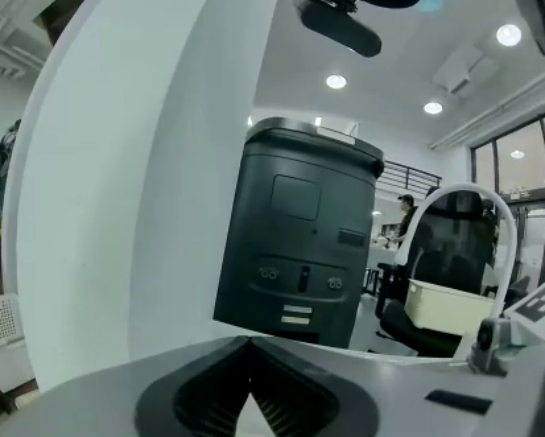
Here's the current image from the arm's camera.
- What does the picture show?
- A tilted, wide-angle view from a gripper on a grey surface shows a big black case, a chair holding a box, and a bright room with a person in the background.
- The spot at pixel (304, 263) or the spot at pixel (96, 200): which one is farther away from the camera?
- the spot at pixel (304, 263)
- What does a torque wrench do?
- It tightens a bolt or nut to a set amount of turning force.
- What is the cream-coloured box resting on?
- A black office chair
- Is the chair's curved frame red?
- No, the chair's curved frame is white.
